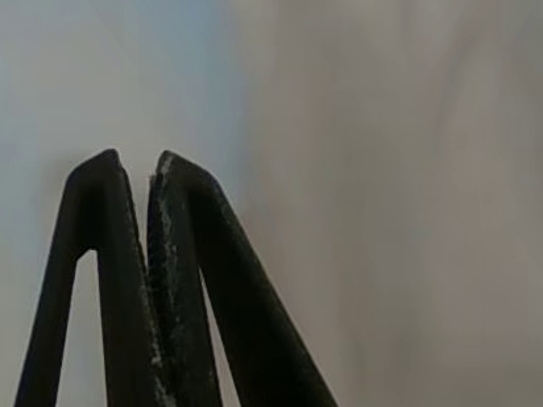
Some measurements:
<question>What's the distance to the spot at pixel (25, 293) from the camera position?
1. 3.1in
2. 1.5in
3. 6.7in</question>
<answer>3</answer>
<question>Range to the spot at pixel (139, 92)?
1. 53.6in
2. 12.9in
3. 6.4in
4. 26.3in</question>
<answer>3</answer>
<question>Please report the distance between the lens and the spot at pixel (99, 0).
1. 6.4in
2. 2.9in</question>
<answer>1</answer>
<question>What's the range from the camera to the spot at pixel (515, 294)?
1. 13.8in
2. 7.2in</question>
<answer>2</answer>
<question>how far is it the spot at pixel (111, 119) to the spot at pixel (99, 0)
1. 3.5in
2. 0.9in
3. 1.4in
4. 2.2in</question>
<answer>2</answer>
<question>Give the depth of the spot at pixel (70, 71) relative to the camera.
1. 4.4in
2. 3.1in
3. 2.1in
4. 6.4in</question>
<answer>4</answer>
